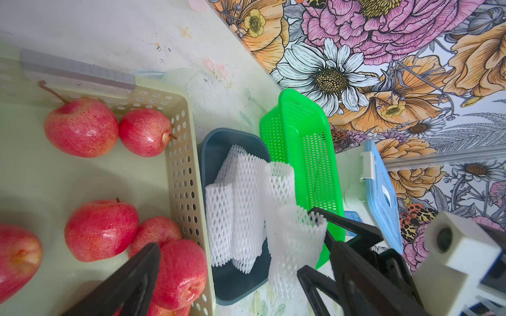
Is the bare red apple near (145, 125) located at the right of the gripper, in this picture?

no

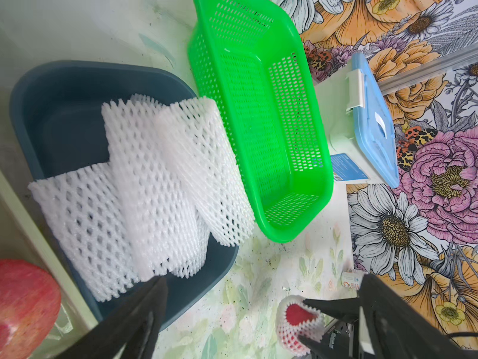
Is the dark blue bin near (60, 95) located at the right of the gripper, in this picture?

no

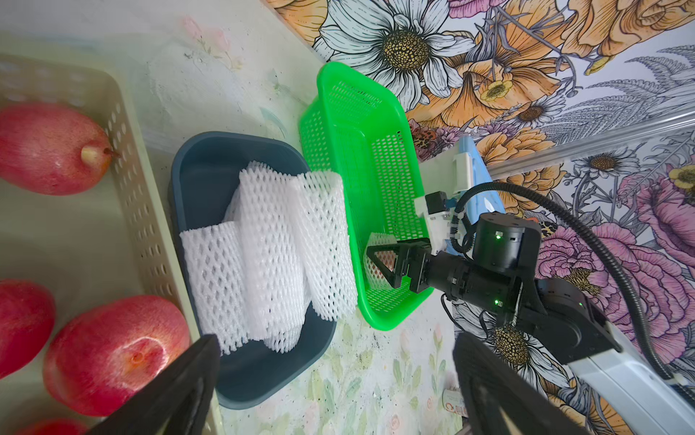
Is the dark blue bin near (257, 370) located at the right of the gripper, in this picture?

no

